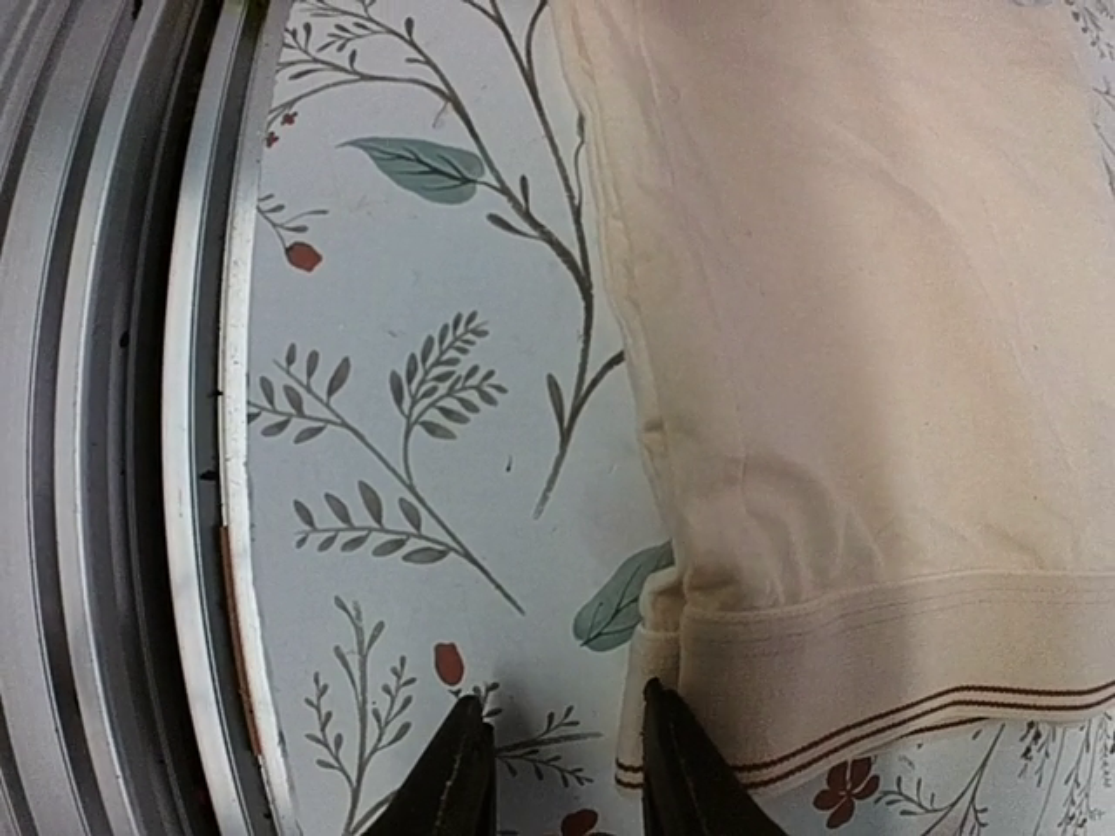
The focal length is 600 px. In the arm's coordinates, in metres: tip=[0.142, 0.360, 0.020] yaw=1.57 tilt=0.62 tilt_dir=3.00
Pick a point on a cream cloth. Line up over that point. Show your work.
Cream cloth: pixel (854, 199)
Going straight down, the gripper lands at: (561, 698)
Error right in the image: about 0.074 m
Error up in the image: about 0.108 m
Image right, in the arm's axes = (cos(yaw), sin(yaw)) = (cos(1.57), sin(1.57)) = (0.001, 1.000)
Image up, in the arm's axes = (-sin(yaw), cos(yaw)) = (-1.000, 0.001)
Move = error right * image right + error up * image up = 0.074 * (0.001, 1.000) + 0.108 * (-1.000, 0.001) = (-0.108, 0.074) m
Goal = tip + move = (0.142, 0.360) + (-0.108, 0.074) = (0.034, 0.434) m
Length of the move = sqrt((-0.108)^2 + 0.074^2) = 0.131 m
Lined up before moving (within 0.02 m)? 0.131 >= 0.02, so no
